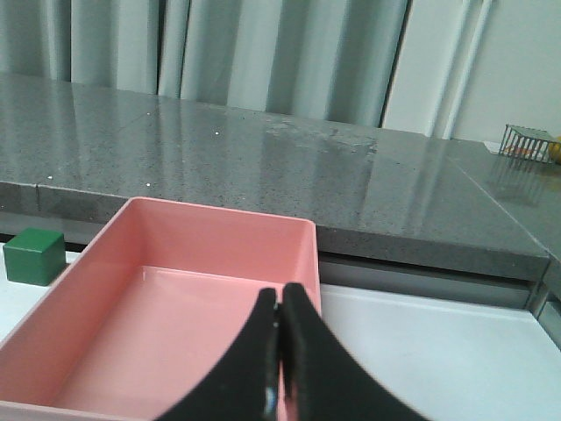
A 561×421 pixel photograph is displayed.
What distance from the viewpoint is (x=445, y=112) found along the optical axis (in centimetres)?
113.0

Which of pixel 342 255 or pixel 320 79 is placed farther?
pixel 320 79

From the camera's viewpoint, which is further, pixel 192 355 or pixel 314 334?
pixel 192 355

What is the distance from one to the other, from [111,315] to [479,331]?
0.455 m

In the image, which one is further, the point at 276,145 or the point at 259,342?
the point at 276,145

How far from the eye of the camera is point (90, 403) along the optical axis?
15.28 inches

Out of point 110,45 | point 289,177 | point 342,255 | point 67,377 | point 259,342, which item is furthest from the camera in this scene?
point 110,45

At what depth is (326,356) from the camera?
79mm

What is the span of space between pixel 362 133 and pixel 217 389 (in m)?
1.063

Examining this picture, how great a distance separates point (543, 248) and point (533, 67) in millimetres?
681

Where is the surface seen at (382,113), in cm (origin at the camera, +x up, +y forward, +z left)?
(24.2, 118.5, -27.2)

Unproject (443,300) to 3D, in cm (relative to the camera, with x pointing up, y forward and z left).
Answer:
(-14.1, 61.4, -22.8)

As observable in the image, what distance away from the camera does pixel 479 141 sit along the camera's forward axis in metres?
1.155

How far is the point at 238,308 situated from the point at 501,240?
0.371 m

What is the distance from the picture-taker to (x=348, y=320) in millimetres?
546

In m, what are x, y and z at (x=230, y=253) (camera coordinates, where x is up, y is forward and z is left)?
(-0.069, 0.575, 0.072)

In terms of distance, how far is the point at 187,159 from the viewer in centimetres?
73.9

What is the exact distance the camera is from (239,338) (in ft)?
0.283

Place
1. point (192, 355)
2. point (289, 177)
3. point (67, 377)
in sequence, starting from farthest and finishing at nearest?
1. point (289, 177)
2. point (192, 355)
3. point (67, 377)

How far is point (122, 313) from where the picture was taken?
500 millimetres

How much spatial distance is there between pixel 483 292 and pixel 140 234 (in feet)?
1.572

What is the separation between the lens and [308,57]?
1.185 meters

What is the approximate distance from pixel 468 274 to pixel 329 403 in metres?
0.606
